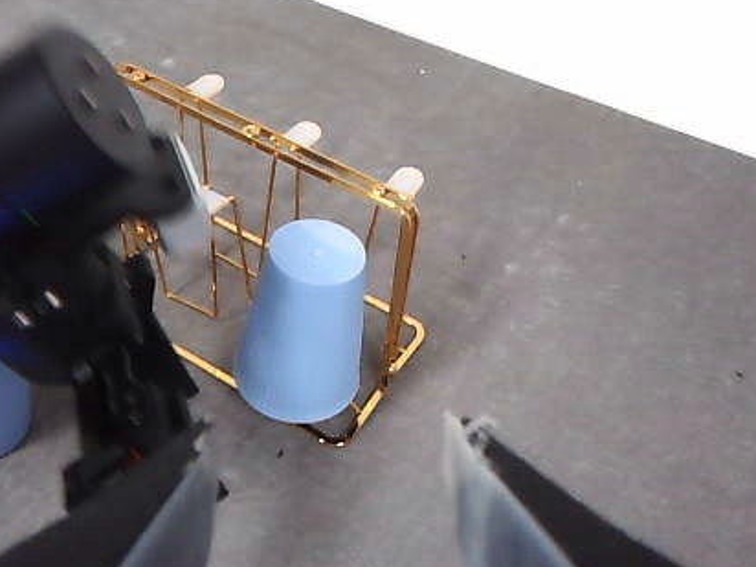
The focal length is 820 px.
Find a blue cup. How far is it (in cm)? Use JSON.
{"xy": [300, 355], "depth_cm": 47.6}
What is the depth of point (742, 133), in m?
0.79
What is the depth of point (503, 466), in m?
0.11
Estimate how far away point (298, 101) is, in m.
0.79
